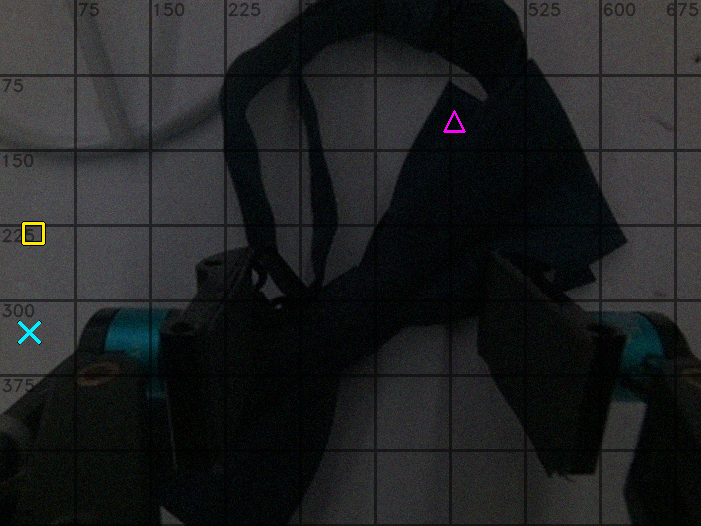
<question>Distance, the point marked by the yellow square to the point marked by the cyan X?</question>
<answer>2.8 cm</answer>
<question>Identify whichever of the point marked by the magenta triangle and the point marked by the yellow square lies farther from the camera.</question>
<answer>the point marked by the yellow square</answer>
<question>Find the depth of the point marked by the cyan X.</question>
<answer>12.9 cm</answer>
